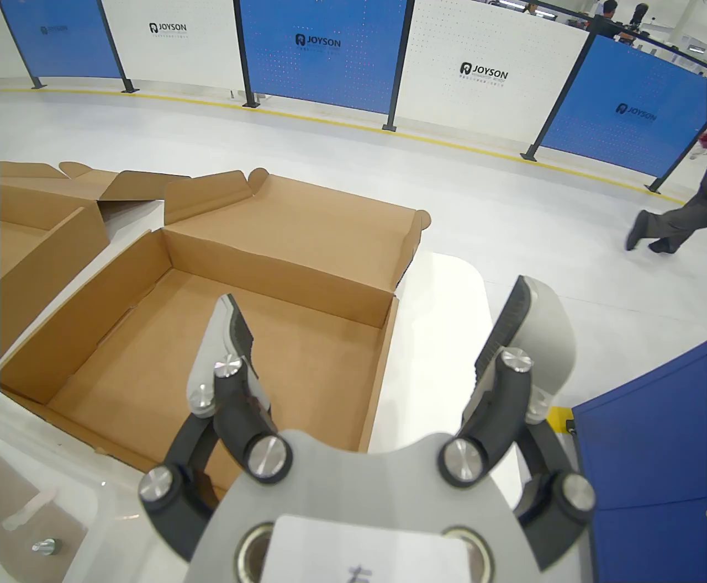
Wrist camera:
Which is closer to where the photo was taken from, the spot at pixel (317, 106) or the spot at pixel (267, 143)? -> Closer: the spot at pixel (267, 143)
What's the range from the camera to the spot at pixel (634, 117)? -> It's roughly 7.7 ft from the lens.
What distance separates the spot at pixel (267, 143) from the spot at pixel (514, 492)? -> They're about 8.8 ft apart.
Estimate the distance that separates the spot at pixel (137, 75) and the spot at pixel (634, 117). -> Approximately 17.5 ft.
Is the spot at pixel (514, 492) further away from the camera than the spot at pixel (331, 121)? -> No
How far into the scene is the spot at pixel (137, 75), counting from the camera? -> 9.3 ft or so.
How far off is the spot at pixel (317, 106) from the spot at pixel (141, 42)? -> Roughly 6.7 ft.
Give the depth of the spot at pixel (141, 42) relative to the camera. -> Somewhere near 8.4 ft.
